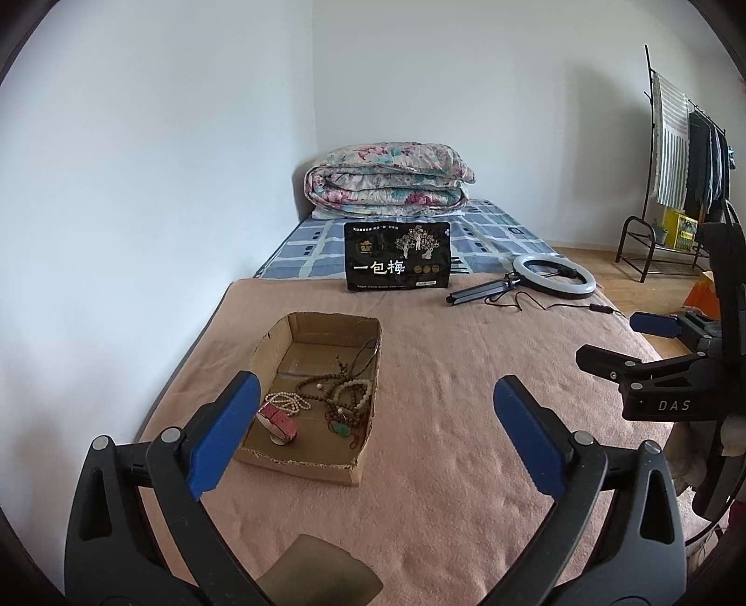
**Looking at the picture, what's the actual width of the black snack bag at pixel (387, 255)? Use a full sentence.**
The physical width of the black snack bag at pixel (387, 255) comes out to 14.8 cm.

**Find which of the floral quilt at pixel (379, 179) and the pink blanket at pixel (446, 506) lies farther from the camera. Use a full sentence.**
Between the pink blanket at pixel (446, 506) and the floral quilt at pixel (379, 179), the one that lies farther from the camera is the floral quilt.

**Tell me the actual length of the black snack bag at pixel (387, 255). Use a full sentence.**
Tip to tip, the black snack bag at pixel (387, 255) measures about 23.6 cm.

